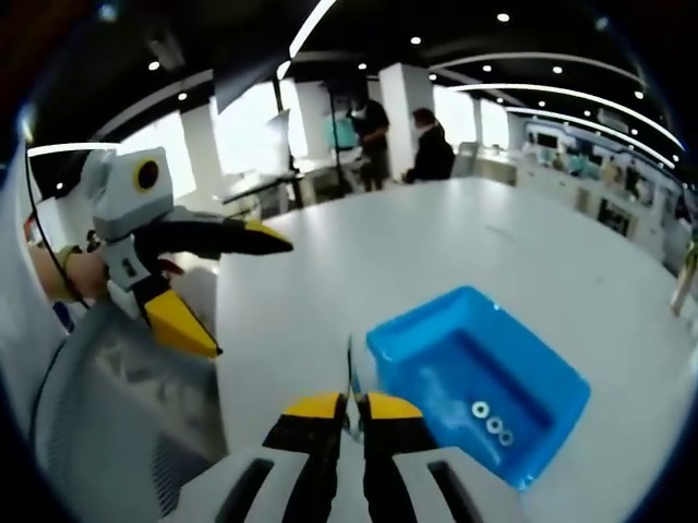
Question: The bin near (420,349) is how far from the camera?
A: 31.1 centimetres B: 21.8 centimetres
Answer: B

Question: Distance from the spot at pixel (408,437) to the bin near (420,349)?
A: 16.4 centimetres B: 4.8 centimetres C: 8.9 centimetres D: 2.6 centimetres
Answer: A

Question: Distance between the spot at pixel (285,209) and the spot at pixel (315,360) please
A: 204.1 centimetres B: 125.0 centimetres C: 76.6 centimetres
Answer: A

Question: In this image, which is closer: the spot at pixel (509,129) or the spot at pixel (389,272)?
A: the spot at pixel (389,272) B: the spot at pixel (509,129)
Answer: A

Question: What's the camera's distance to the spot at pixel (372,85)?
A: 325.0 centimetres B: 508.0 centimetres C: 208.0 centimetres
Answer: A

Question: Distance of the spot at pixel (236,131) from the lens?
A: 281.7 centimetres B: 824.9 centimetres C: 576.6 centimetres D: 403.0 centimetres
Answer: A

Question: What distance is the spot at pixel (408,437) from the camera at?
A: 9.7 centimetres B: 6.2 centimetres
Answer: B

